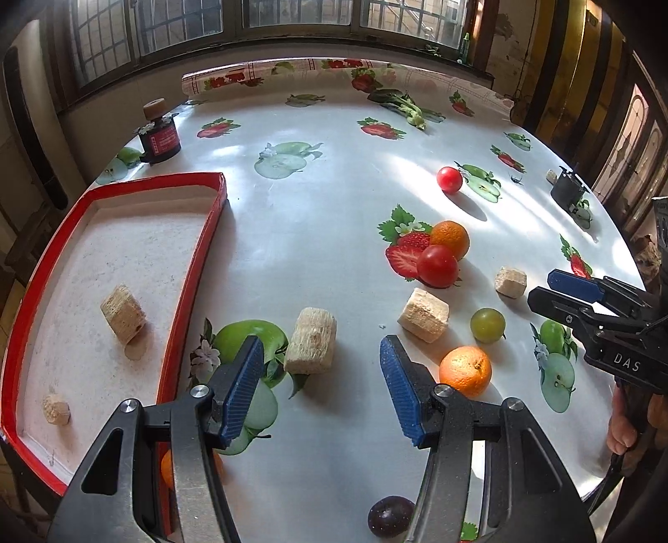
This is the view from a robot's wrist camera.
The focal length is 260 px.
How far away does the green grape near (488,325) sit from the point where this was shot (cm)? 15.0
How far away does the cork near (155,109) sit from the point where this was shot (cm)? 24.1
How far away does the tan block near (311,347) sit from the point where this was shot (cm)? 13.2
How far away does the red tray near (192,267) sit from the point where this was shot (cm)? 16.0
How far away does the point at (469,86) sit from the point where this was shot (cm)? 46.2
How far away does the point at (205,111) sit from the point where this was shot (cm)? 41.4
